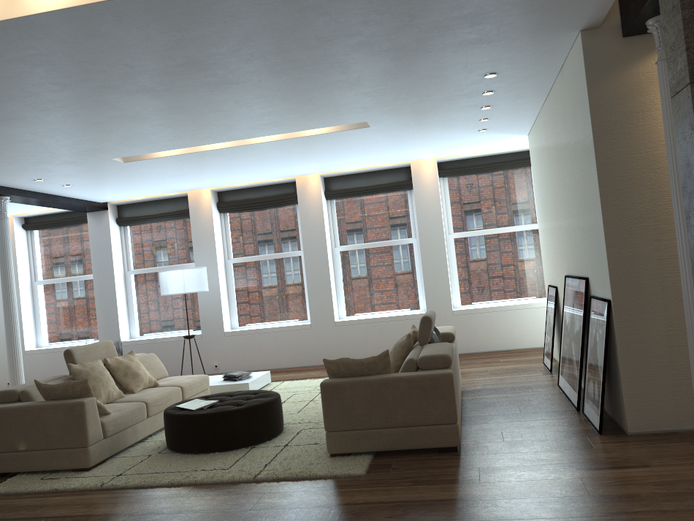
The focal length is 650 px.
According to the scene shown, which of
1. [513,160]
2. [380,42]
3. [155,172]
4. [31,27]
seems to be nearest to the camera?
[31,27]

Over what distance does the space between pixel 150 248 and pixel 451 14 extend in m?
8.17

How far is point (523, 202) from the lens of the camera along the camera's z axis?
1006 cm

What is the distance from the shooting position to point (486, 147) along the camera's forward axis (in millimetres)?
9297

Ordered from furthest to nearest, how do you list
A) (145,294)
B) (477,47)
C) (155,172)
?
(145,294) > (155,172) > (477,47)

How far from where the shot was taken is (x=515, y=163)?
32.6ft

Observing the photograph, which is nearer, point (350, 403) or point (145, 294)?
point (350, 403)

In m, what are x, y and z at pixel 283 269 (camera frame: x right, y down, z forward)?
(-1.04, 0.14, 10.71)

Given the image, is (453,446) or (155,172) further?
(155,172)

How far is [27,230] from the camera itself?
1151cm

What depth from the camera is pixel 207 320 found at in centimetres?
1059

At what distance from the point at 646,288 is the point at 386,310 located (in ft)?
19.5

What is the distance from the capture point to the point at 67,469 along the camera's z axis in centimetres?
538

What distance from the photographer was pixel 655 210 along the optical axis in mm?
4694

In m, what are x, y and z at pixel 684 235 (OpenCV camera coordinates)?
(2.27, -0.17, 4.35)

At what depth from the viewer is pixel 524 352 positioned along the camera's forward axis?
30.6 ft

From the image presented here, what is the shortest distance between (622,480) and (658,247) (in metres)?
1.76

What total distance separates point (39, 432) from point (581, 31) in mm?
5286

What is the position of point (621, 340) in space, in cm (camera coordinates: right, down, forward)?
(201, 59, 473)

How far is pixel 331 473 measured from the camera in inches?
177

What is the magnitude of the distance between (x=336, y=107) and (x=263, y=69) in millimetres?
1449

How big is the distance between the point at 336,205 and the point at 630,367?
6.51 metres

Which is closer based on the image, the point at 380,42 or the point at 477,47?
the point at 380,42
